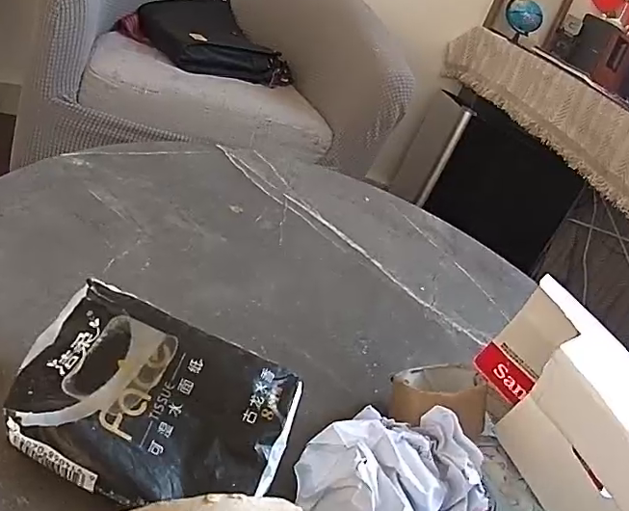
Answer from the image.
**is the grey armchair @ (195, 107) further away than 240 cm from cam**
Nope

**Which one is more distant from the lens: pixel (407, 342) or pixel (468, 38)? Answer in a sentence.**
The more distant is pixel (468, 38).

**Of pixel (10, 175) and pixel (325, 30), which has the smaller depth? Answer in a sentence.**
The nearer one is pixel (10, 175).

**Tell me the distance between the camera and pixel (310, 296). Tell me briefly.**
Around 28.4 cm.

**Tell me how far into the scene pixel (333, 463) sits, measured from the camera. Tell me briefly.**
About 16.2 cm.

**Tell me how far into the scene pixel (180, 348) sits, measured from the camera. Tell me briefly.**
Approximately 16.0 cm.

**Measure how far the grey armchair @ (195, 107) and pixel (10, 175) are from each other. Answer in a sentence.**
It comes to 78.7 cm.

